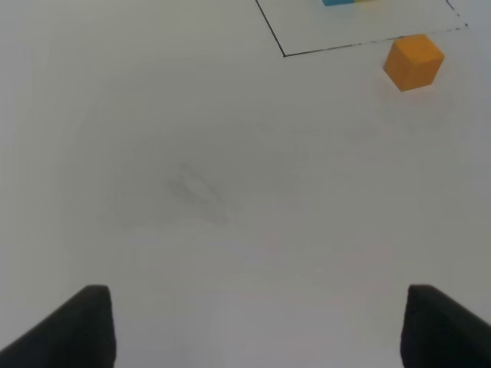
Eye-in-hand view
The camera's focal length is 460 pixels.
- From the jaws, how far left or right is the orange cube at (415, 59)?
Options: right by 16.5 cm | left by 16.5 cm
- right by 16.5 cm
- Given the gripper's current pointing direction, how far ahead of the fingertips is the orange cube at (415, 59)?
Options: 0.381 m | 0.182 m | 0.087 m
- 0.381 m
